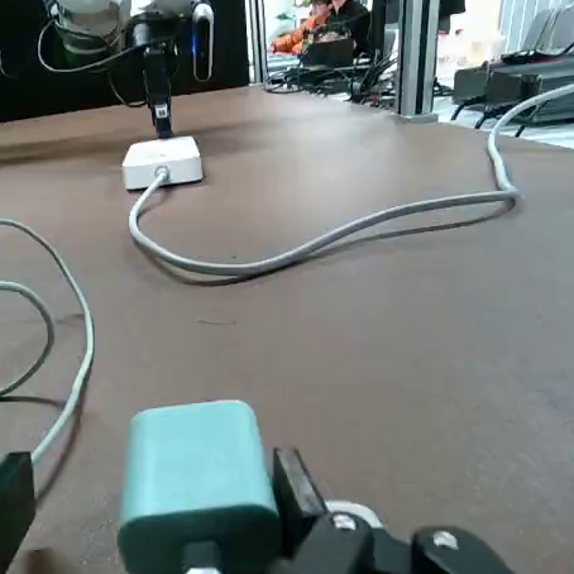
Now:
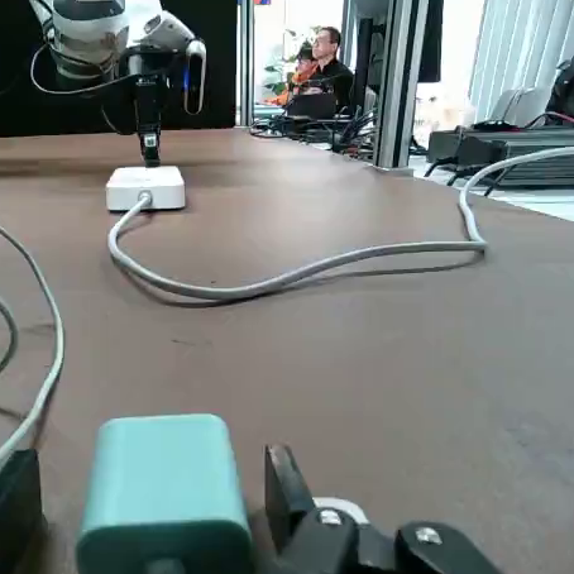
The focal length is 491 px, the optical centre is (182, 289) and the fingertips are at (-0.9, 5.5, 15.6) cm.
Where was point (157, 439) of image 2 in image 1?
[185, 429]
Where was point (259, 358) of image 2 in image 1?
[285, 333]
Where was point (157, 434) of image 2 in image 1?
[185, 424]
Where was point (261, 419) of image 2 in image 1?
[288, 397]
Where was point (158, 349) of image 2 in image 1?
[185, 331]
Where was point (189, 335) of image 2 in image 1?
[214, 315]
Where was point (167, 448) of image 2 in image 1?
[195, 437]
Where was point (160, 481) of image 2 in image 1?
[191, 470]
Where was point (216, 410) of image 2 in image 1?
[244, 392]
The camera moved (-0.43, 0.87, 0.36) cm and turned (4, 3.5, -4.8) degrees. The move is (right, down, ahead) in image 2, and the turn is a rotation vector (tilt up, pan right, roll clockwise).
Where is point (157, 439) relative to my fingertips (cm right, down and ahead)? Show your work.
Match in image 1: (185, 429)
Lens distortion: small
Without the rotation = (185, 429) rotated by (-4, -3.5, 4.8) degrees = (141, 466)
Disparity in y = 466 − 439 = 27 px
Pixels from centre = 466 − 289 = 177 px
Depth = (focal length × move down − pixels from centre × move ahead) / disparity = (491 × 0.87 − 177 × 0.36) / 27 = (427.17 − 63.72) / 27 = 363.45 / 27 = 13.5 cm
Right of the camera = (x − centre x) × depth / focal length = (157 − 182) × 13.5 / 491 = -0.7 cm
Down from the camera = (y − centre y) × depth / focal length = (439 − 289) × 13.5 / 491 = 4.1 cm
From the fingertips = (right, down, depth) − fingertips = (-0.7, 4.1, 13.5) − (-0.9, 5.5, 15.6) = (0.2, -1.4, -2.1) cm
If I closed now, would that point be between the fingertips? maybe
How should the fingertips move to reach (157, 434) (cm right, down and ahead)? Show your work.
Match in image 1: (185, 424)
Lens distortion: small
Without the rotation = (185, 424) rotated by (-4, -3.5, 4.8) degrees = (142, 460)
Disparity in y = 460 − 434 = 26 px
Pixels from centre = 460 − 289 = 171 px
Depth = (focal length × move down − pixels from centre × move ahead) / disparity = (491 × 0.87 − 171 × 0.36) / 26 = (427.17 − 61.56) / 26 = 365.61 / 26 = 14.1 cm
Right of the camera = (x − centre x) × depth / focal length = (157 − 182) × 14.1 / 491 = -0.7 cm
Down from the camera = (y − centre y) × depth / focal length = (434 − 289) × 14.1 / 491 = 4.2 cm
From the fingertips = (right, down, depth) − fingertips = (-0.7, 4.2, 14.1) − (-0.9, 5.5, 15.6) = (0.2, -1.3, -1.5) cm
If I closed now, would that point be between the fingertips? maybe
